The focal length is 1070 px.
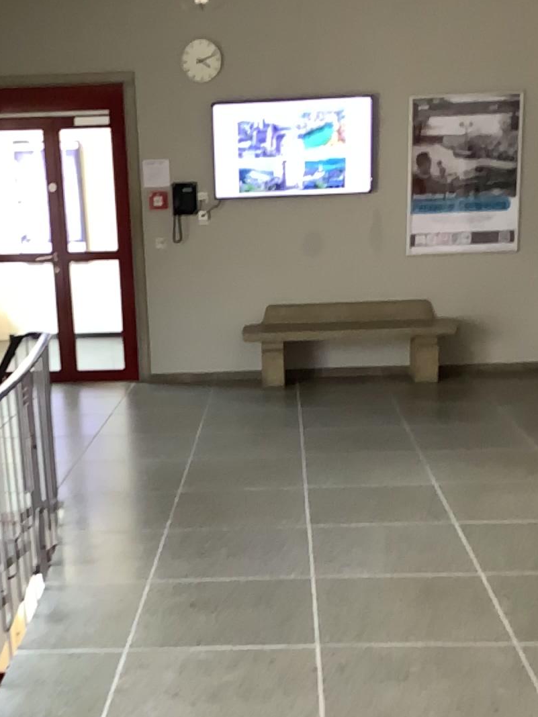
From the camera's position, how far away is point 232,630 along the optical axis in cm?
386

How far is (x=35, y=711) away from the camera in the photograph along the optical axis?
10.7ft

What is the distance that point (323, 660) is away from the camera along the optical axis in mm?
3587

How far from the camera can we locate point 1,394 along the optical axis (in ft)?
13.2

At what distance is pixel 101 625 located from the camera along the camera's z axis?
391cm

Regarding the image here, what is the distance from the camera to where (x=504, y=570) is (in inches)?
173

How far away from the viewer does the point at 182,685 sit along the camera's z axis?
11.2 feet

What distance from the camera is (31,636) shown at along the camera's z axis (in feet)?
12.6

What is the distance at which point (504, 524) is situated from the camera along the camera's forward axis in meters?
4.92
